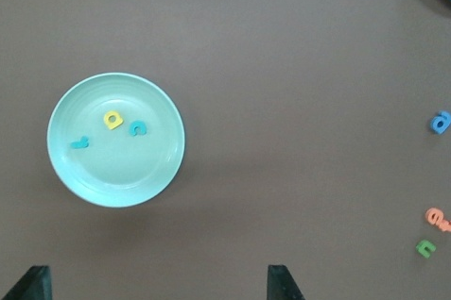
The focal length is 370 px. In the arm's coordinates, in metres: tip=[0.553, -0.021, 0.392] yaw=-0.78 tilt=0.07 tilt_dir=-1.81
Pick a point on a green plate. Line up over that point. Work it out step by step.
Green plate: at (120, 166)
Where the gripper would land: (167, 138)
Error right in the image ≈ -0.072 m
Error up in the image ≈ -0.042 m
Image right, in the arm's axes = (cos(yaw), sin(yaw)) = (cos(-0.78), sin(-0.78)) = (0.711, -0.703)
Image up, in the arm's axes = (-sin(yaw), cos(yaw)) = (0.703, 0.711)
Move = error right * image right + error up * image up = -0.072 * (0.711, -0.703) + (-0.042) * (0.703, 0.711) = (-0.081, 0.021) m
Target = tip + move = (0.553, -0.021) + (-0.081, 0.021) = (0.472, 0.000) m
Length of the move = sqrt((-0.081)^2 + 0.021^2) = 0.084 m
Lined up before the move (within 0.02 m)? 0.084 >= 0.02, so no
